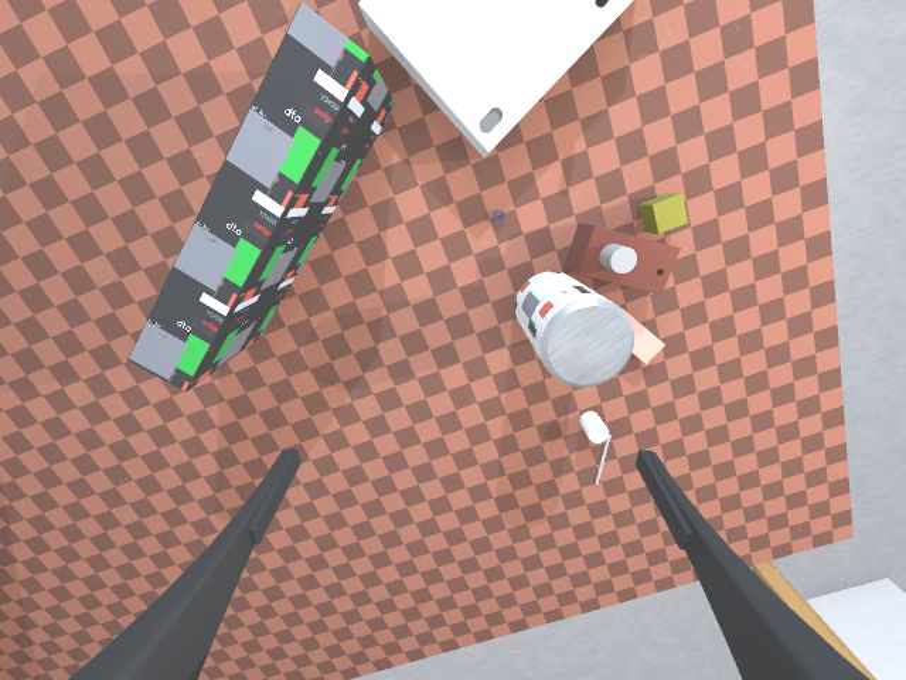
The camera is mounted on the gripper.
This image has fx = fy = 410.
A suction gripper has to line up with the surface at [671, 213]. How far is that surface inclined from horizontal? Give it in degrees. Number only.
0
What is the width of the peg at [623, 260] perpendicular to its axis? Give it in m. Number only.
0.021
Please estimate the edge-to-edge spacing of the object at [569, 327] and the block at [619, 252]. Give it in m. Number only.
0.006
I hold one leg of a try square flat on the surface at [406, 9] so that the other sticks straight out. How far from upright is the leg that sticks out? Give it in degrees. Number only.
0
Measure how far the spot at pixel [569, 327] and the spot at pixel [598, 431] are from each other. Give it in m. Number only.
0.181
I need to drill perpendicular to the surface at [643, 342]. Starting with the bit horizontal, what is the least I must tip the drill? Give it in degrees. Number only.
90
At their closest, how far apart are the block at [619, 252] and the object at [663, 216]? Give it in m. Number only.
0.007
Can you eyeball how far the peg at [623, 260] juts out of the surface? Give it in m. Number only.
0.024
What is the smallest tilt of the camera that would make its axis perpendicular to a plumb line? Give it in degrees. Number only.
71
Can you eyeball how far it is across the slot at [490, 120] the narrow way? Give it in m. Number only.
0.011
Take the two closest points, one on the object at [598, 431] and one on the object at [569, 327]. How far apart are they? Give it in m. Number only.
0.096
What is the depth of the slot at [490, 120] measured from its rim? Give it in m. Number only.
0.018
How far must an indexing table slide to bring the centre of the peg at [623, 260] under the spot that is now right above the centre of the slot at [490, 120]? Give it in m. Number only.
0.145
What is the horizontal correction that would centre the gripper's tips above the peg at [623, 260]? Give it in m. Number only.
0.135
